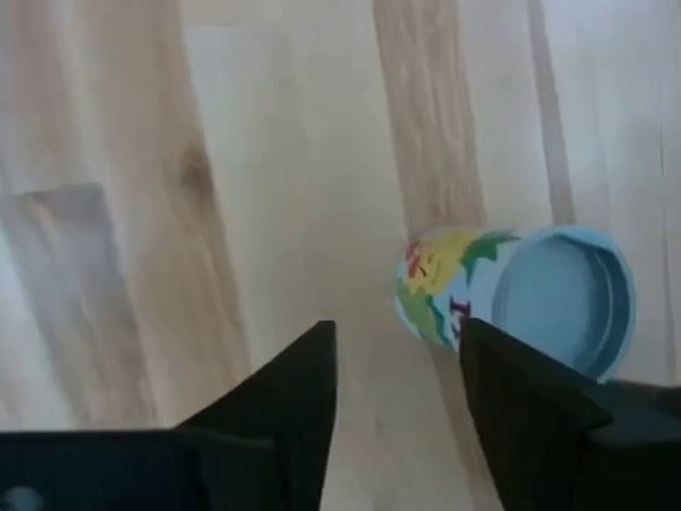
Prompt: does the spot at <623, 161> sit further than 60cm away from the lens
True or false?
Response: false

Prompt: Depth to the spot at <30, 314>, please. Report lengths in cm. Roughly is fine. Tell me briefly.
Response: Depth: 18cm.

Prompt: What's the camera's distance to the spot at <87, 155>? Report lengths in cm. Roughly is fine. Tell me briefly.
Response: Close to 19cm.

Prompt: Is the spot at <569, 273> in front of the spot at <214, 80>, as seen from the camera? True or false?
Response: true

